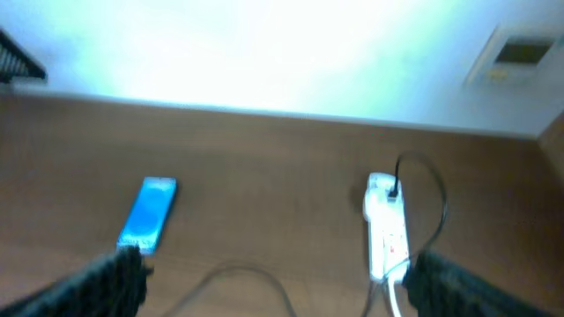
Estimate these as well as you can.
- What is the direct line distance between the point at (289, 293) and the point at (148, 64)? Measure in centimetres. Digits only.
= 62.0
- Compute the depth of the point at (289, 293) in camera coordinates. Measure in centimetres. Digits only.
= 47.6
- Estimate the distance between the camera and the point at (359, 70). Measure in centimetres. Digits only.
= 63.7
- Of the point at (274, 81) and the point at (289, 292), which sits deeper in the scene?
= point at (274, 81)
